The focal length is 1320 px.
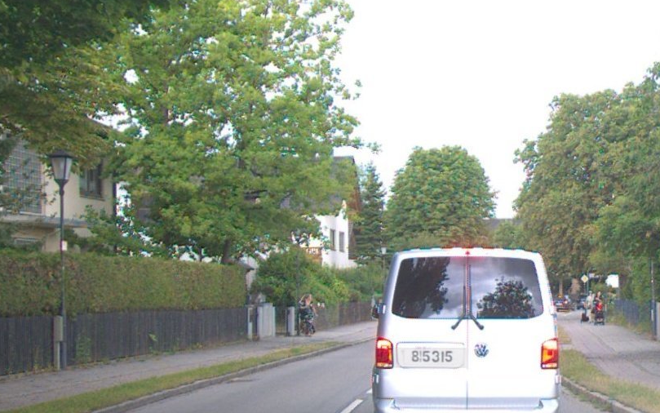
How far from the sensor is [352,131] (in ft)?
141

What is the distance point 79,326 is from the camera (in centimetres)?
2847

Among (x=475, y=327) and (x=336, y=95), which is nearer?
(x=475, y=327)

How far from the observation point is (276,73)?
43590 mm

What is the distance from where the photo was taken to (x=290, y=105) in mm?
39728

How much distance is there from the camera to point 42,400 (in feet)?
71.2

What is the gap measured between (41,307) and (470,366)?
1578 centimetres

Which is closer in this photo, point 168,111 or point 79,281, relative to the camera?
point 79,281

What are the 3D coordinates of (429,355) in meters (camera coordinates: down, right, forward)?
(1.31, 0.92, 12.21)

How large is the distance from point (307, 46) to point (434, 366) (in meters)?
32.0

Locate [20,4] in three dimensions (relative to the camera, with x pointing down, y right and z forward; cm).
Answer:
(-180, -288, 1311)

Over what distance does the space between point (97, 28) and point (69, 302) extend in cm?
1339

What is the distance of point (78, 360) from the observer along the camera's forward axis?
92.7ft

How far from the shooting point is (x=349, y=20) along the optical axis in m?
43.1

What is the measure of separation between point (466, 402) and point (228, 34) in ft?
110

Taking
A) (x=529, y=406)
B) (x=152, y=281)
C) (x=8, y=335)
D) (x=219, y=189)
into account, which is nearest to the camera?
(x=529, y=406)

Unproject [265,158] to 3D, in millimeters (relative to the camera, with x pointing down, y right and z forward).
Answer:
(-1288, -1824, 38738)

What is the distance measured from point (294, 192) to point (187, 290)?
24.0 ft

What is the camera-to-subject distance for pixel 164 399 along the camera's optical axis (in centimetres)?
2212

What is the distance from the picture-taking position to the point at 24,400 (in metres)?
21.5

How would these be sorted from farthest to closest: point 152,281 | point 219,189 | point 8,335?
point 219,189
point 152,281
point 8,335

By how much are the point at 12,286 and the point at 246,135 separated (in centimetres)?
1511
